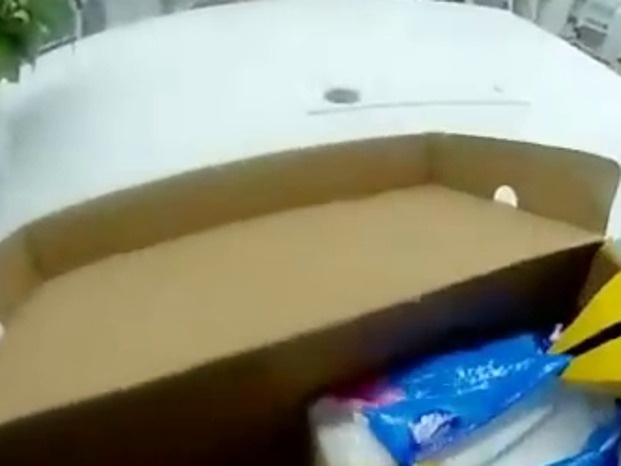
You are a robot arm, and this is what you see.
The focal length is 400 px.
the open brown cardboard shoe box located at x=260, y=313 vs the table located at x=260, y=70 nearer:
the open brown cardboard shoe box
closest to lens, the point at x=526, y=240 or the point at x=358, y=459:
the point at x=358, y=459
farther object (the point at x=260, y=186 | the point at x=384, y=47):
the point at x=384, y=47
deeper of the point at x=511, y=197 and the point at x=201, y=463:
the point at x=511, y=197
